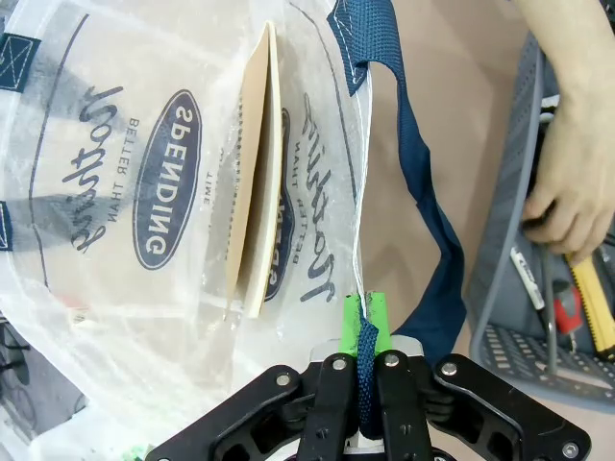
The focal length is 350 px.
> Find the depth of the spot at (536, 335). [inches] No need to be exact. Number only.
10
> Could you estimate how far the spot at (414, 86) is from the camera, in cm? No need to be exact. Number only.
33
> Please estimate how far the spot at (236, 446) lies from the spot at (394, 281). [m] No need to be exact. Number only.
0.26
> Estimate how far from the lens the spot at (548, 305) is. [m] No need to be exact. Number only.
0.25
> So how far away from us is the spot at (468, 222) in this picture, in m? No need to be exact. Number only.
0.30
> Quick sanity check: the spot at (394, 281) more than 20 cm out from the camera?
yes
